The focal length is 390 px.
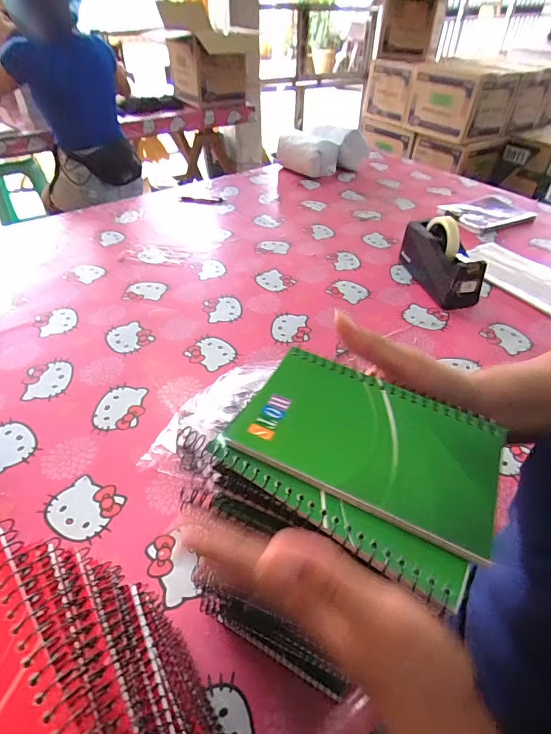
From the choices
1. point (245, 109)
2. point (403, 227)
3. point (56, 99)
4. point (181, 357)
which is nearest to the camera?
point (181, 357)

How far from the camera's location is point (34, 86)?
1.288 meters

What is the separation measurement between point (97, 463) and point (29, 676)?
0.404 m

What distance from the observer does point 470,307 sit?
75.8 centimetres

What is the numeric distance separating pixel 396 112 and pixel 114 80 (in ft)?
5.328

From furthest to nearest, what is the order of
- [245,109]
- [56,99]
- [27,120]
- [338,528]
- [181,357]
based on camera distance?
[245,109]
[27,120]
[56,99]
[181,357]
[338,528]

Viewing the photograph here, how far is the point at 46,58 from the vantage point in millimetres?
1179

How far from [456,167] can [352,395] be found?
243.9 cm

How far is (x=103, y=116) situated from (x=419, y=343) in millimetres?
1457

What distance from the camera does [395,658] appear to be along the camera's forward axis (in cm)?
14.1

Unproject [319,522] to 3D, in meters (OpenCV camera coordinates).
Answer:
(0.020, 0.072, 0.179)

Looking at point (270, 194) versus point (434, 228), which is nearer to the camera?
point (434, 228)

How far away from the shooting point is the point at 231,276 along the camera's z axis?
83.6cm

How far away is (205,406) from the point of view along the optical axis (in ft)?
1.598

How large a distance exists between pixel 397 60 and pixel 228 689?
9.001 feet

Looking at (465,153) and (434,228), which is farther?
(465,153)

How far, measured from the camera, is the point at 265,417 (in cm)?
21.4

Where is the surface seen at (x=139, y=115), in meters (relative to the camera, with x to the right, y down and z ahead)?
(-0.630, -1.166, 1.803)

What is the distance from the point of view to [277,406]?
21.9cm

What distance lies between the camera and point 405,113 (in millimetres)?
2279

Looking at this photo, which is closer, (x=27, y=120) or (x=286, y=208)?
(x=286, y=208)

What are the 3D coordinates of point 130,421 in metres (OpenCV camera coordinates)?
(-0.207, 0.078, 0.557)

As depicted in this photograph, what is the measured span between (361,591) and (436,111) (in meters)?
2.613
